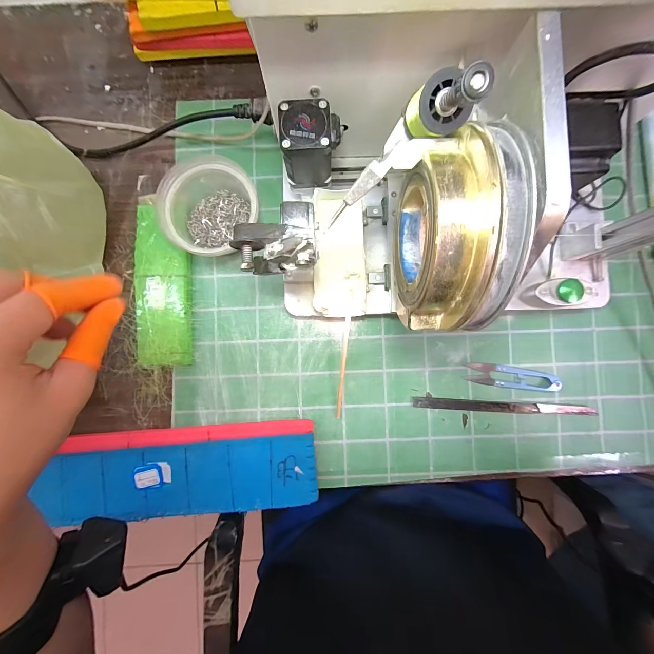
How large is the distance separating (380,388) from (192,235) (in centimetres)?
27.0

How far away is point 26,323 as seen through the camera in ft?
0.545

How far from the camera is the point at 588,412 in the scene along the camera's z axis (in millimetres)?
327

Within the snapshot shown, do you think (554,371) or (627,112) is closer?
(627,112)

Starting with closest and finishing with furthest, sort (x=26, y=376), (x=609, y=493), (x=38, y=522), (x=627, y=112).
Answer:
(x=26, y=376) → (x=38, y=522) → (x=627, y=112) → (x=609, y=493)

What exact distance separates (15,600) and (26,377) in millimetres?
155

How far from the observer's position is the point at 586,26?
18.8 centimetres

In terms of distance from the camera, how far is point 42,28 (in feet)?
1.209

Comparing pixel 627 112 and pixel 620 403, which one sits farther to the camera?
pixel 620 403

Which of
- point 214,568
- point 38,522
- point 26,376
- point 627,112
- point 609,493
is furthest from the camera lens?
point 609,493

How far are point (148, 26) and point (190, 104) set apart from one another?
69 millimetres

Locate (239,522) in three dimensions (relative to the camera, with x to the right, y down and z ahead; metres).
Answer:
(-0.115, 0.256, 0.385)

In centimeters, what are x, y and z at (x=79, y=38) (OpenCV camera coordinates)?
(-30.8, -35.9, 36.6)

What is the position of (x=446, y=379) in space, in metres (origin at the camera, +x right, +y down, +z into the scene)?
(0.136, 0.059, 0.333)

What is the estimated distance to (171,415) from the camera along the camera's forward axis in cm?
33.6

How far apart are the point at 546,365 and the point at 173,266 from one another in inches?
17.20

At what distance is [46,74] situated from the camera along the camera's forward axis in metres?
0.368

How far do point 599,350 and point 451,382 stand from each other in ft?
0.556

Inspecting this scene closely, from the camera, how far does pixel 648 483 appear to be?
543 mm

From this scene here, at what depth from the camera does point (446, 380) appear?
1.092ft

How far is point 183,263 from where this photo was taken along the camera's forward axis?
1.101ft

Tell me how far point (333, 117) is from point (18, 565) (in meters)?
0.387
